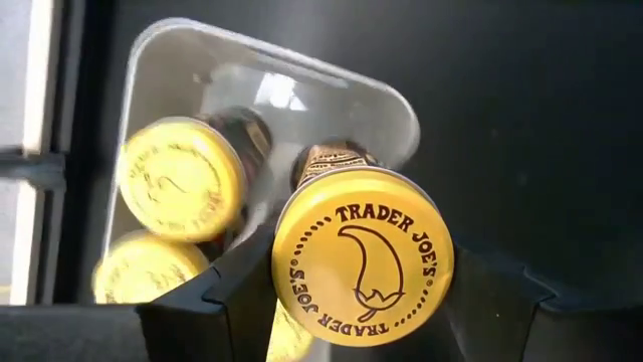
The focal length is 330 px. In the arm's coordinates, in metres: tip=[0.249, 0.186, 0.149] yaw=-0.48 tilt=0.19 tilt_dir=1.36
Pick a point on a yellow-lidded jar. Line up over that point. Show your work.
Yellow-lidded jar: pixel (362, 255)
Going straight down, the gripper lands at: (354, 242)
Error right in the image ≈ 0.001 m
Error up in the image ≈ 0.006 m (measured parallel to the ground, though from here the point appears below the landing spot)
Image right, in the arm's axes = (cos(yaw), sin(yaw)) = (cos(-0.48), sin(-0.48)) = (0.887, -0.462)
Image up, in the arm's axes = (-sin(yaw), cos(yaw)) = (0.462, 0.887)
Move = error right × image right + error up × image up = 0.001 × (0.887, -0.462) + 0.006 × (0.462, 0.887) = (0.004, 0.005) m
Goal = tip + move = (0.249, 0.186) + (0.004, 0.005) = (0.253, 0.191) m
Length of the move = √(0.004² + 0.005²) = 0.006 m
Lined up before moving (within 0.02 m)? 0.006 < 0.02, so yes
